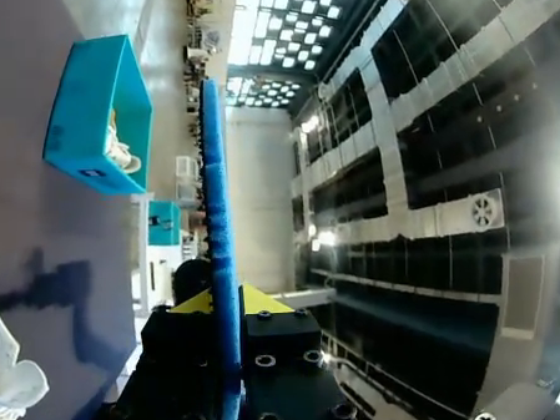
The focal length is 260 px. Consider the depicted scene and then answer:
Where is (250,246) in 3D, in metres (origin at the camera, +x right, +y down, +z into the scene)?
(-0.953, 1.183, 8.513)

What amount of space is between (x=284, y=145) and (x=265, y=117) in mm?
1172

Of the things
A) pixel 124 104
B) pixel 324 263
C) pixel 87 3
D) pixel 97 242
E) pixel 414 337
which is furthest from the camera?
pixel 324 263

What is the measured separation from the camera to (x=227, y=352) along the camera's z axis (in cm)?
7.4

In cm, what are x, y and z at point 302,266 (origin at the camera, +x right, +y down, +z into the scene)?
(79.1, 189.5, 880.4)

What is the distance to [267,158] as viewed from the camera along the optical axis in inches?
341.99

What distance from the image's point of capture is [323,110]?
843.2cm

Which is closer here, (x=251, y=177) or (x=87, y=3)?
(x=87, y=3)

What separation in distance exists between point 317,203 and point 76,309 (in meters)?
8.494

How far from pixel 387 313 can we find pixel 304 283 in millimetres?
3464

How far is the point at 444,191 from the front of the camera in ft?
15.793

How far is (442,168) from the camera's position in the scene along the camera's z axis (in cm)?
485.2

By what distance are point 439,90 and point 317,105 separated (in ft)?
15.959

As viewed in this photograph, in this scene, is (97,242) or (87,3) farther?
(87,3)

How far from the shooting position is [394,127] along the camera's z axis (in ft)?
19.257

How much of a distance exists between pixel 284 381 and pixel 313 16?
8938 millimetres

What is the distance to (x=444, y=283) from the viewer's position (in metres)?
4.624

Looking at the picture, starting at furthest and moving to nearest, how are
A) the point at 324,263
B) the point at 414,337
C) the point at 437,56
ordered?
the point at 324,263
the point at 414,337
the point at 437,56

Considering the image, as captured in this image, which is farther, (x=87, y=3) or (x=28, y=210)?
(x=87, y=3)

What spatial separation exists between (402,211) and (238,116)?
5.912 metres

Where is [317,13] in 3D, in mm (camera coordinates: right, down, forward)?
(1459, -5973, 6467)

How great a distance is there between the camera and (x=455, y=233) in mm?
4449

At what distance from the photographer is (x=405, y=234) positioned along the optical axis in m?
5.675
